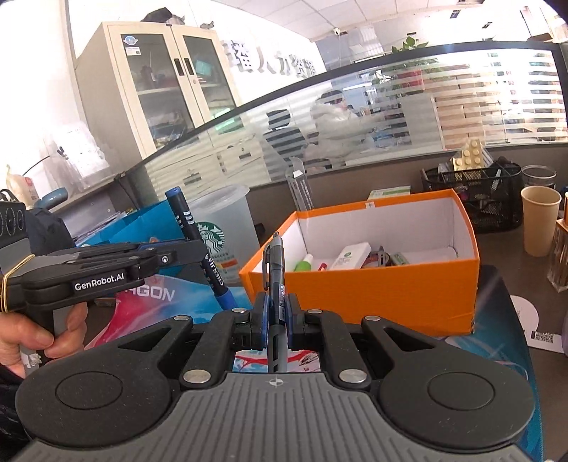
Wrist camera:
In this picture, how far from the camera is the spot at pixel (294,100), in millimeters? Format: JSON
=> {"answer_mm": 551}
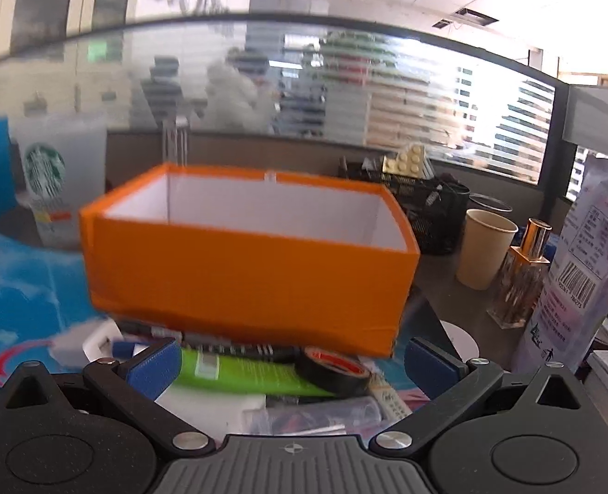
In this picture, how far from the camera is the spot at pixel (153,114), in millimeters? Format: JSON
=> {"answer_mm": 568}
